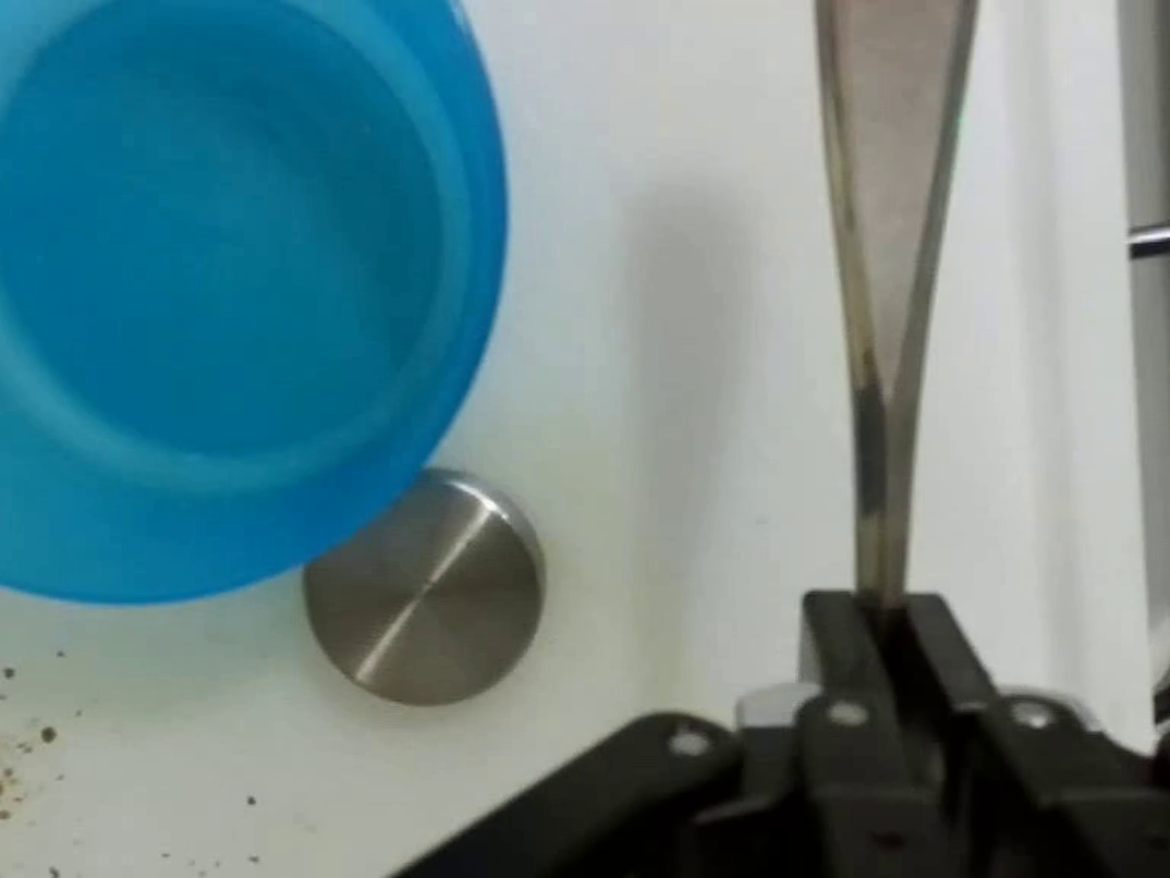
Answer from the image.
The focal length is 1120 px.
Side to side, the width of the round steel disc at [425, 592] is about 4.5 cm.
